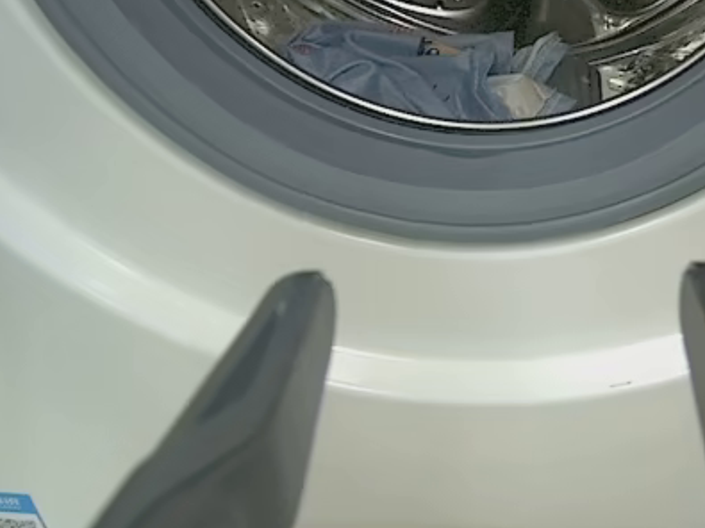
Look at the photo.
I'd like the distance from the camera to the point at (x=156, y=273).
~395 mm
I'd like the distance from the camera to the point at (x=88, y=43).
~326 mm
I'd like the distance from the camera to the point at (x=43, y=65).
~337 mm
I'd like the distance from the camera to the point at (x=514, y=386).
~393 mm
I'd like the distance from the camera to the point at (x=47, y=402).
~435 mm
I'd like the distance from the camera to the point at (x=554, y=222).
~345 mm
